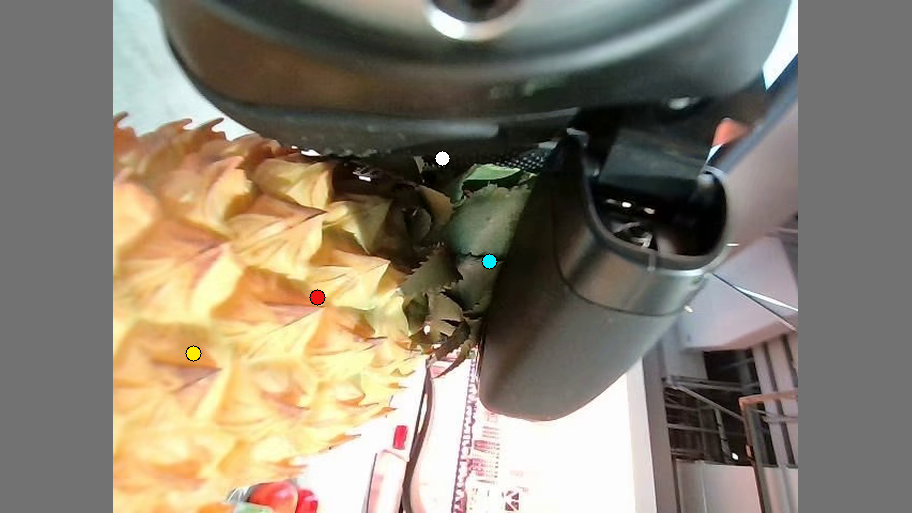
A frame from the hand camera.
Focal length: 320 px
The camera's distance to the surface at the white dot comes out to 7.1 centimeters.
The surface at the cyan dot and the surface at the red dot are 4.2 centimeters apart.
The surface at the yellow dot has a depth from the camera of 6.9 centimeters.
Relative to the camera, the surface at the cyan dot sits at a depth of 7.7 centimeters.
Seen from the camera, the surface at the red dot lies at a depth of 7.8 centimeters.
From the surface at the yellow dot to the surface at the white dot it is 6.8 centimeters.
